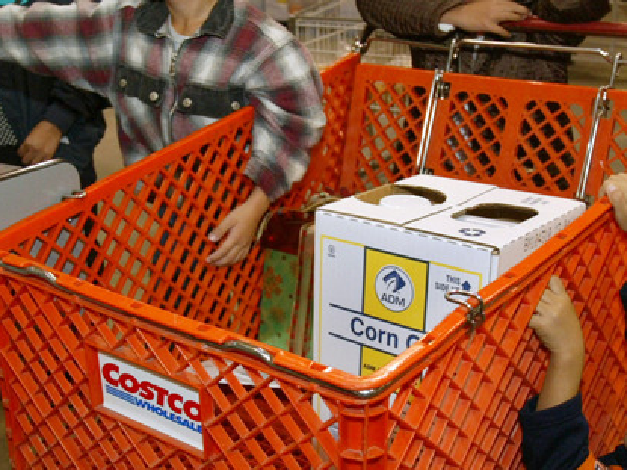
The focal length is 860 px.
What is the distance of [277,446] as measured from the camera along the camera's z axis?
1.03 meters

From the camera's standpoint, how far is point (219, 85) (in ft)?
6.33

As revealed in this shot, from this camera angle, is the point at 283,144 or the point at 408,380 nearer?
the point at 408,380

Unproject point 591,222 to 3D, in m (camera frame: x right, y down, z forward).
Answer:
(0.43, -0.02, 1.30)

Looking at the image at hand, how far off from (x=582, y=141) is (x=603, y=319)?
2.65ft

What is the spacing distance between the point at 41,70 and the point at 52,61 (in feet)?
0.18

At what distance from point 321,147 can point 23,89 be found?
2.92 ft

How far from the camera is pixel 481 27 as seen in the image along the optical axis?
2.15 metres

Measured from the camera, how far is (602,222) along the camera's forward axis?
1346 mm

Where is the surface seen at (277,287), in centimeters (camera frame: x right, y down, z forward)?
(-9, 13, 222)

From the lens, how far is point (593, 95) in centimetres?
207

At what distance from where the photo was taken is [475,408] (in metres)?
1.11

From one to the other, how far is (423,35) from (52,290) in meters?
1.41

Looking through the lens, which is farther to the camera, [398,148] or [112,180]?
[398,148]

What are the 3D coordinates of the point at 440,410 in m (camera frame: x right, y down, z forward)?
(0.15, 0.21, 1.04)

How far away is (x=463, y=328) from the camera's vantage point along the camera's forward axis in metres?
1.02

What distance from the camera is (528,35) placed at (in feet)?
7.81

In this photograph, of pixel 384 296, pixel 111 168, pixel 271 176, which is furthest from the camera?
pixel 111 168

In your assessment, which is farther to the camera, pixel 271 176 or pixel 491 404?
pixel 271 176

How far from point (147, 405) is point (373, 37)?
157 cm

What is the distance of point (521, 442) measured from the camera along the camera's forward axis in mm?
1261

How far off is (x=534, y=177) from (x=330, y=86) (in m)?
0.61

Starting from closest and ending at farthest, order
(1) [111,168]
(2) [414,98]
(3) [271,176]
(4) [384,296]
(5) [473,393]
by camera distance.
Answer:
1. (5) [473,393]
2. (4) [384,296]
3. (3) [271,176]
4. (2) [414,98]
5. (1) [111,168]
